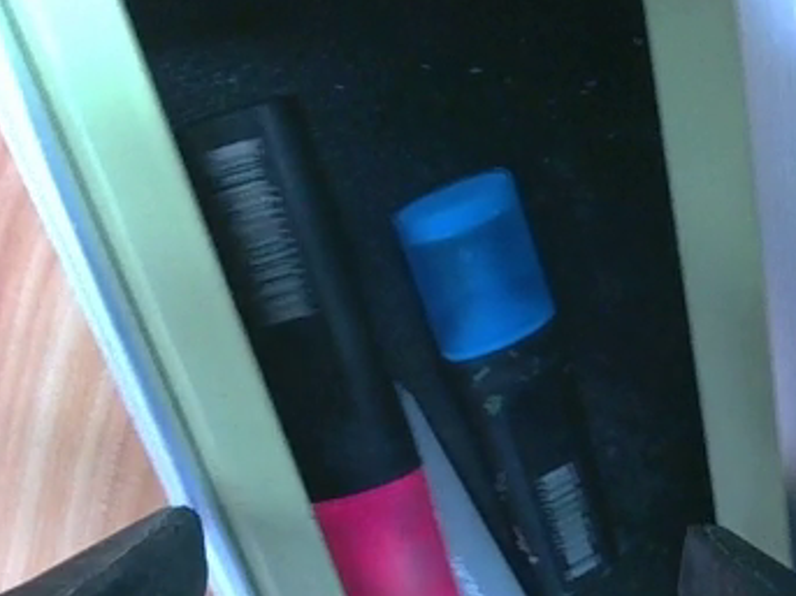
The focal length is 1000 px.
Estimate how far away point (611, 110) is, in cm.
21.4
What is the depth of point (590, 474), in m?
0.235
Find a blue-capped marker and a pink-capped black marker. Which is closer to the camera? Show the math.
Blue-capped marker: at (462, 226), depth ≈ 19.6 cm
Pink-capped black marker: at (258, 186), depth ≈ 17.1 cm
Comparison: 17.1 < 19.6
Closer to the camera: pink-capped black marker
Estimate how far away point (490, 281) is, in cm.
20.1
